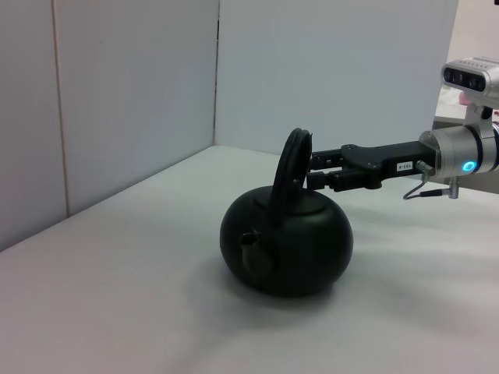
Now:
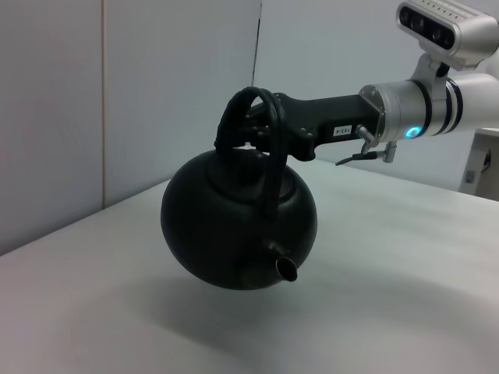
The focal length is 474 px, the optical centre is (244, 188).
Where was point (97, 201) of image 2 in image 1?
[61, 210]
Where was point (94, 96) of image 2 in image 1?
[51, 105]
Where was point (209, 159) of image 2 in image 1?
moved
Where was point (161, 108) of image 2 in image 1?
[122, 114]
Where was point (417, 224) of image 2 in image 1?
[379, 215]
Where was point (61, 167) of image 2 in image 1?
[20, 179]
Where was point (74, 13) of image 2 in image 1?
[24, 24]
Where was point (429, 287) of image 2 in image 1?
[389, 275]
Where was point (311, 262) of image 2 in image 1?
hidden
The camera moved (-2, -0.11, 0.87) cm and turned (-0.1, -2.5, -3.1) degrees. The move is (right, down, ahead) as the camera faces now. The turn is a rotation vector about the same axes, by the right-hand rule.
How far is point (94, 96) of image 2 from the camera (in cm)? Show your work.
Match in image 1: (51, 105)
Lens distortion: small
With the camera's turn undone = (51, 105) rotated by (0.1, 2.5, 3.1) degrees = (79, 96)
Parallax in x = 79 - 94 = -15 px
Pixels from centre = 79 - 244 = -165 px
Depth = (focal length * move right - pixels from centre * move ahead) / parallax = (474 * (-2) - (-165) * 0.87) / (-15) = (-948 - (-143.55)) / (-15) = -804.45 / (-15) = 53.6 cm
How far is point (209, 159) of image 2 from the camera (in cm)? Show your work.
Match in image 1: it moved, so can't triangulate
Depth by eye ≈ 36.3 cm
